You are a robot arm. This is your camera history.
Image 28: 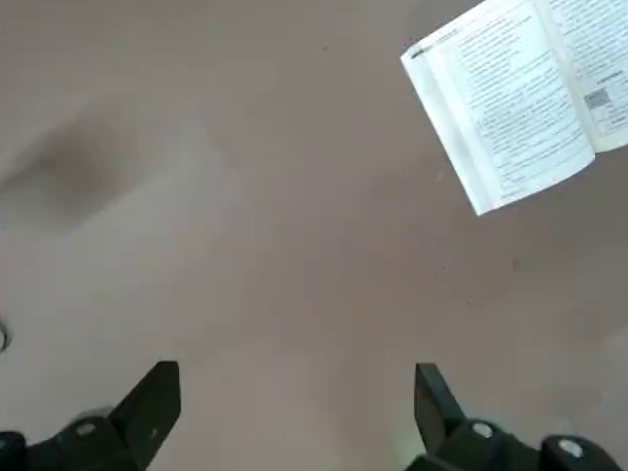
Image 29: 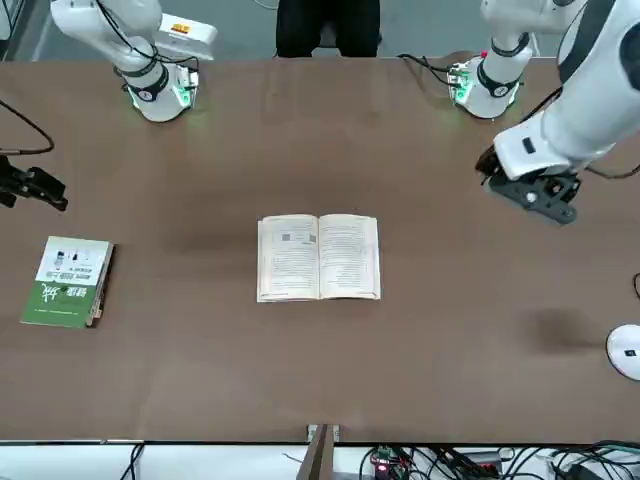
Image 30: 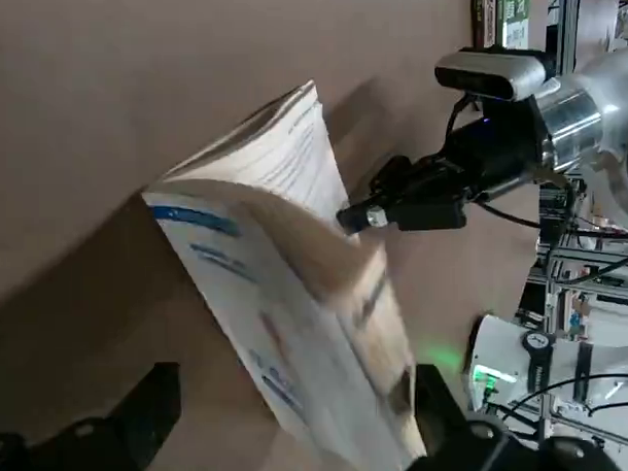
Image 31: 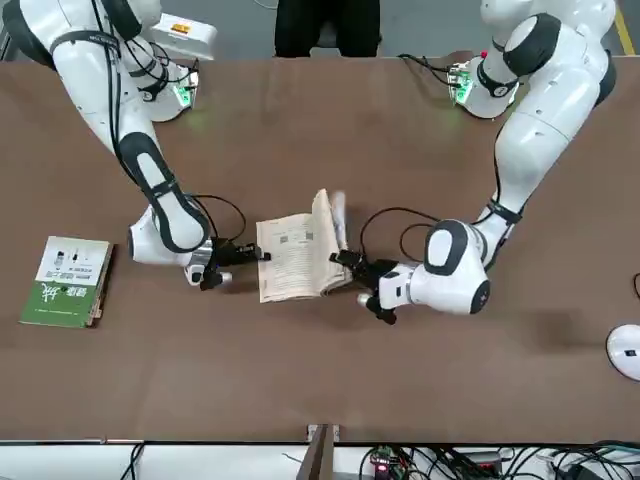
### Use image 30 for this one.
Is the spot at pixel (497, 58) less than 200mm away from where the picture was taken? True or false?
false

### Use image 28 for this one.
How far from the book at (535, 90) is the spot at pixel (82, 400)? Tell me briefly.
The distance is about 800mm.

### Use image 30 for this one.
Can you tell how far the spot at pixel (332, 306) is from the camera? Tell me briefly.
Roughly 148mm from the viewpoint.

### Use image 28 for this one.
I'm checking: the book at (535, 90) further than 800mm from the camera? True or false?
false

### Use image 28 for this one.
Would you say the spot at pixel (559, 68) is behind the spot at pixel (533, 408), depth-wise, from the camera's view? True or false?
false

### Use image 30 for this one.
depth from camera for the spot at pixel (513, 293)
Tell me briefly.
It's roughly 1123mm from the lens.

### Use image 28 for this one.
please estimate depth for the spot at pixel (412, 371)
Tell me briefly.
I'd estimate 619mm.

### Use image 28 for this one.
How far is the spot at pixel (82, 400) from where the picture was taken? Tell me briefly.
Estimated at 644mm.

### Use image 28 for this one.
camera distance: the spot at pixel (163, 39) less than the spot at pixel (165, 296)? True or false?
true

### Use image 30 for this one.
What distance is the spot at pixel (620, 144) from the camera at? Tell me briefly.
The spot at pixel (620, 144) sits about 341mm away.

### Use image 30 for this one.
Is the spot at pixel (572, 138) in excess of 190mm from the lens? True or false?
true

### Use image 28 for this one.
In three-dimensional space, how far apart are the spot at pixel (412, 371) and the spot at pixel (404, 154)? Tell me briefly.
Just about 335mm.

